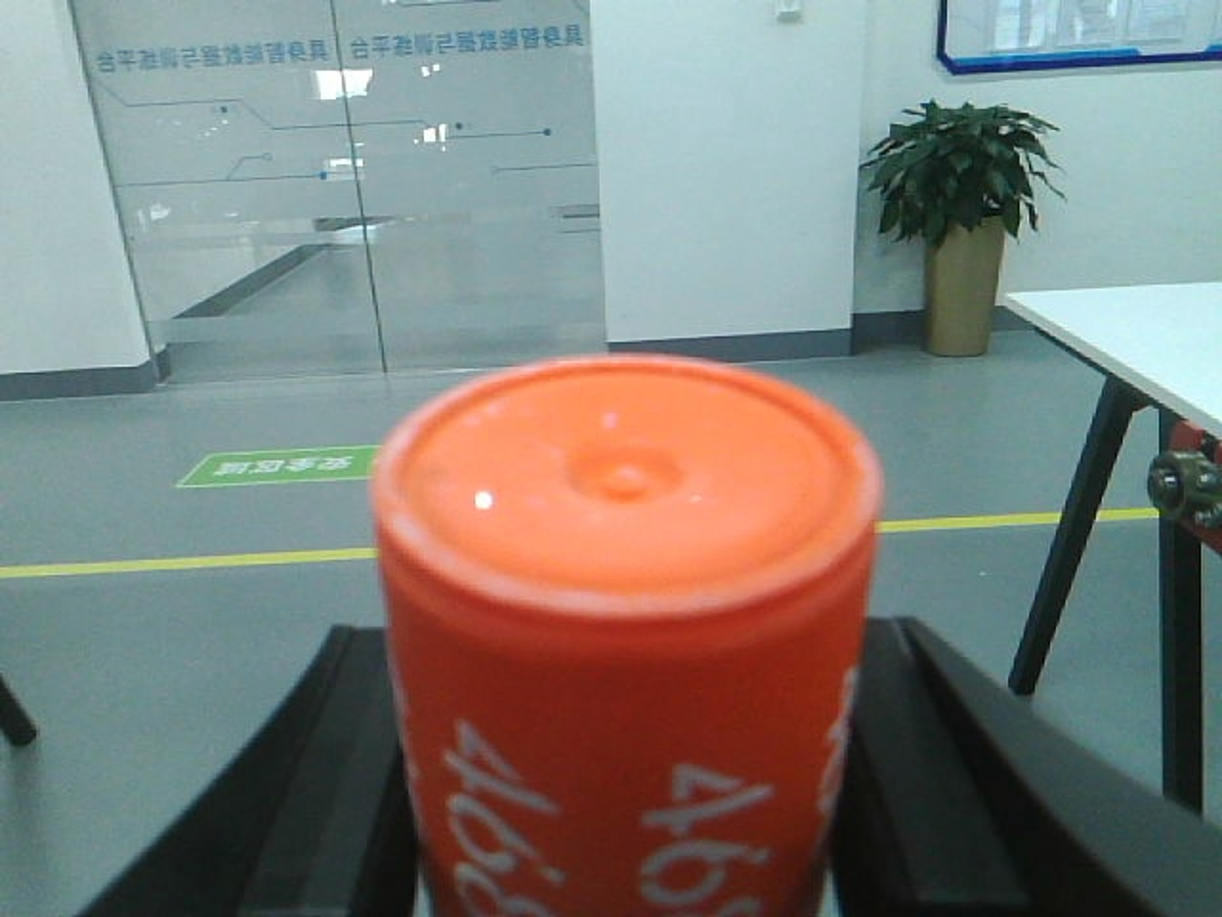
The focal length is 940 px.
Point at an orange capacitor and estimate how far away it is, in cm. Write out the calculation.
Position in the image: (625, 543)
Opposite edges: (390, 637), (860, 637)
Size in the image = 860 - 390 = 470 px
Actual size ≈ 4.0 cm
Distance = focal length * actual size / size in the image = 940 * 4.0 / 470 = 8.0 cm
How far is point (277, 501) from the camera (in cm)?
267.5
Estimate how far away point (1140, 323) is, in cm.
137.8
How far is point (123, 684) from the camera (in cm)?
193.2
